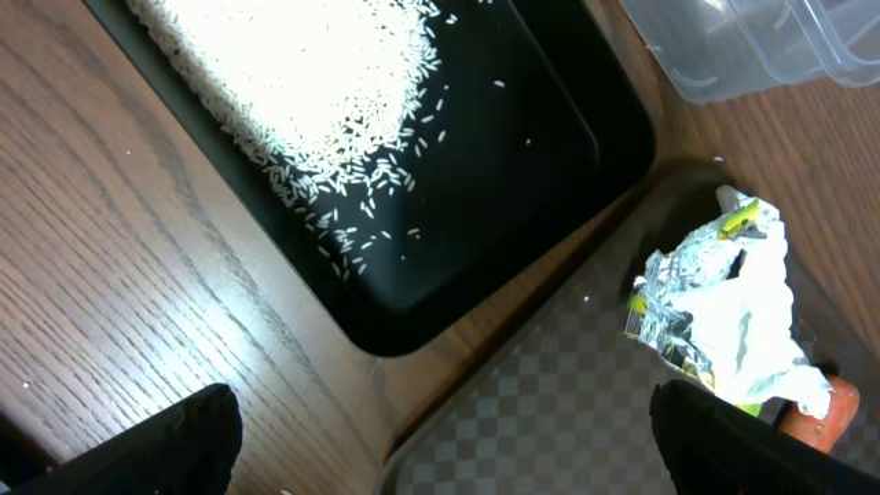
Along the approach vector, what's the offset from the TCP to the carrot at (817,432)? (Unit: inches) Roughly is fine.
About 5 in
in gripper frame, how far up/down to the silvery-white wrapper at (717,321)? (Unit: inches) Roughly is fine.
Down: 3 in
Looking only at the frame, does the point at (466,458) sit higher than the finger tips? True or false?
False
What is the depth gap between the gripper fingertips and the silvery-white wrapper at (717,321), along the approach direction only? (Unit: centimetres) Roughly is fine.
About 14 cm
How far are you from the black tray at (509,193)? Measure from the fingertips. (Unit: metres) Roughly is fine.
About 0.17 m
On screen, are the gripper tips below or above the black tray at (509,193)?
Below
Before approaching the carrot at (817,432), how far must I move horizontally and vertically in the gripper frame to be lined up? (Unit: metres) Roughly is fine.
Right: 0.23 m, down: 0.15 m
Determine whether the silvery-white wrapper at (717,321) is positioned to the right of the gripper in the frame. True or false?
True
